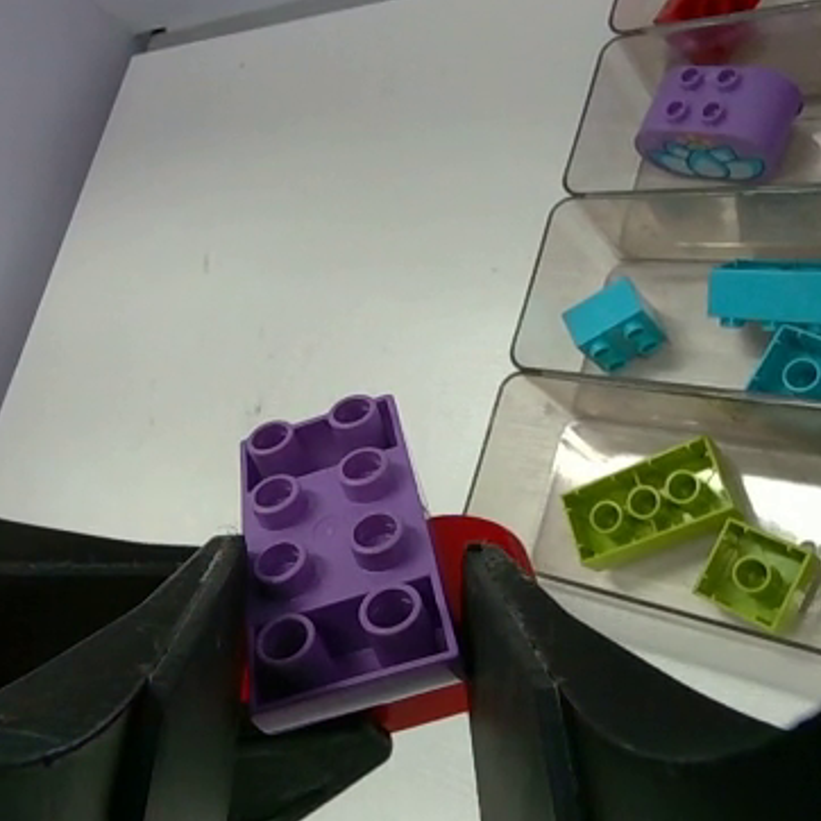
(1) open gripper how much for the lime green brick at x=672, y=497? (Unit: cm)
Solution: 3.5
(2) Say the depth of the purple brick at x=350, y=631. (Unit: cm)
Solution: 13.5
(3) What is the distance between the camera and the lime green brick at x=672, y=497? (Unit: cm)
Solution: 34.2
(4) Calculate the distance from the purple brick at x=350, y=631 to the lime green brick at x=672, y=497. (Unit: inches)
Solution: 9.5
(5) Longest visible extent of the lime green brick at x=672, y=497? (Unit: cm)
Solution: 6.4
